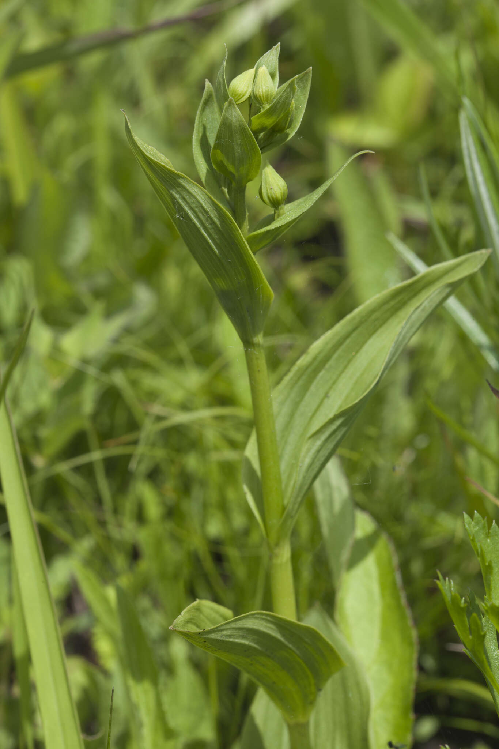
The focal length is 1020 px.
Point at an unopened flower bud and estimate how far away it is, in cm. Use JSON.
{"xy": [272, 188], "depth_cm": 27.3}
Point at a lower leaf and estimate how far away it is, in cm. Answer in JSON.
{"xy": [265, 653], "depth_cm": 29.2}
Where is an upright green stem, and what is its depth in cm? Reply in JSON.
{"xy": [271, 480], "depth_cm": 28.9}
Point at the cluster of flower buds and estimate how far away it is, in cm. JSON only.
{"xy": [248, 137], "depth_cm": 25.9}
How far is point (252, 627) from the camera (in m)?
0.281
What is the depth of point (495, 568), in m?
0.277
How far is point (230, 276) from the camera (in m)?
0.279
